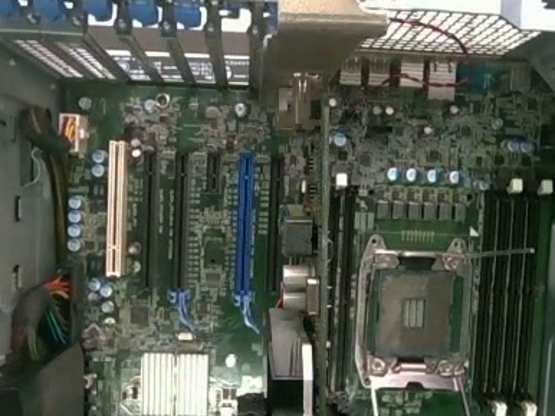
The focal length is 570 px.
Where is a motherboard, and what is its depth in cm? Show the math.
Location: (197, 202)
Opposite edges: (75, 267), (545, 267)
Size in the image = 545 − 75 = 470 px
True size ≈ 31.1 cm
Distance from the camera = focal length × true size ÷ size in the image = 570 × 31.1 ÷ 470 = 37.7 cm
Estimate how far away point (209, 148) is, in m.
0.370
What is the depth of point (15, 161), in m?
0.304
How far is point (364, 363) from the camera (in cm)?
37.7
